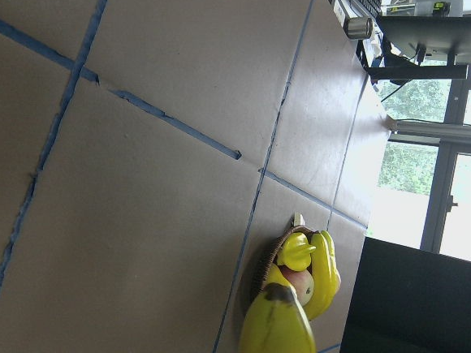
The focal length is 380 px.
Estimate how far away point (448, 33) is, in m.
0.967
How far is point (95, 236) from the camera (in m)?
0.405
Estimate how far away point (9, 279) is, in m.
0.336
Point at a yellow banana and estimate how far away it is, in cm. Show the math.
Pixel: (322, 269)
Edge pixels: (319, 315), (327, 241)
Span in pixels = sqrt((327 - 319)**2 + (315 - 241)**2) = 74 px
True span ~ 14.6 cm
Distance = focal length * true span / span in pixels = 380 * 14.6 / 74 = 75.0 cm
